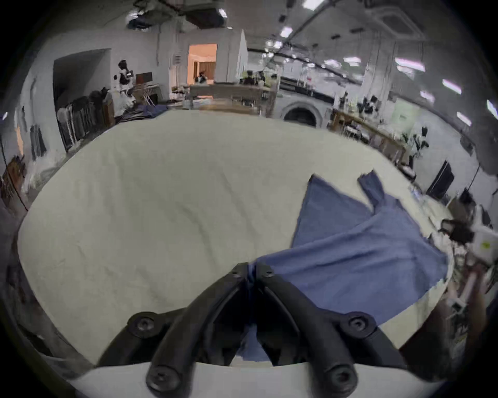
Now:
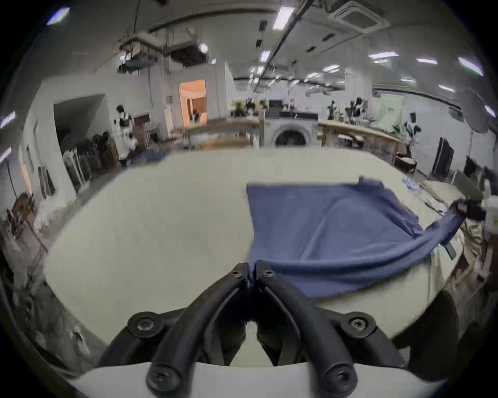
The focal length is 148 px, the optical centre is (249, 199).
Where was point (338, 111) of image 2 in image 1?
[349, 104]
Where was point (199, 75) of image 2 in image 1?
[212, 39]
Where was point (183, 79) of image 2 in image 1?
[195, 41]
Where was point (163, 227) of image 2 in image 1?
[144, 193]
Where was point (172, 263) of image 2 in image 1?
[151, 246]
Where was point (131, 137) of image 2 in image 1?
[129, 95]
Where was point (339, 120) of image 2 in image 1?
[349, 112]
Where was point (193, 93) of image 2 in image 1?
[203, 57]
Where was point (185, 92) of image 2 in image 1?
[194, 55]
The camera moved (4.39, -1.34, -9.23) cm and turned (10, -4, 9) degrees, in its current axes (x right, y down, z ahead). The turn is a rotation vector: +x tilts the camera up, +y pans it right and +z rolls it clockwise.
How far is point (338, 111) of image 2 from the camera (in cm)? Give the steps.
In image 1: (349, 104)
Lens distortion: too large to triangulate
Estimated depth ≈ 499.0 cm
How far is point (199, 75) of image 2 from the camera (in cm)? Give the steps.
In image 1: (212, 39)
Lens distortion: too large to triangulate
Estimated depth ≈ 433.8 cm
